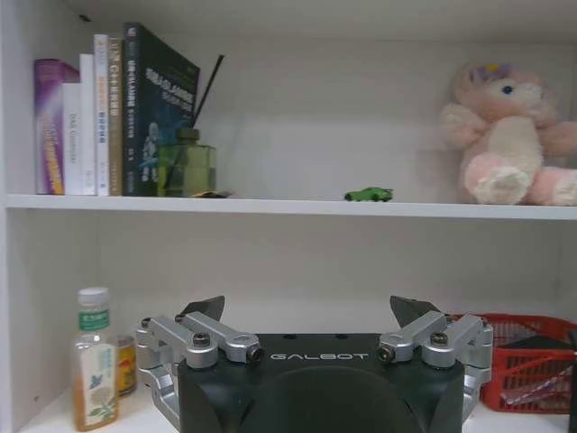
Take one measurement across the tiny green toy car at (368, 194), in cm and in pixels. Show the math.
Actual span ~ 7.8 cm
Edges: (345, 194), (392, 194)
Span in pixels = 392 - 345 = 47 px
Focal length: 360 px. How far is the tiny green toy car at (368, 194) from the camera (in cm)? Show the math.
Distance from the camera = focal length * actual span / span in pixels = 360 * 7.8 / 47 = 59.7 cm
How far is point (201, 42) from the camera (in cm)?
70.7
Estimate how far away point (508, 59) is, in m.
0.712
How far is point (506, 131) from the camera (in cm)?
60.9
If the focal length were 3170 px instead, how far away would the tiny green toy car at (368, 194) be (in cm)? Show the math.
Distance from the camera = focal length * actual span / span in pixels = 3170 * 7.8 / 47 = 526.1 cm
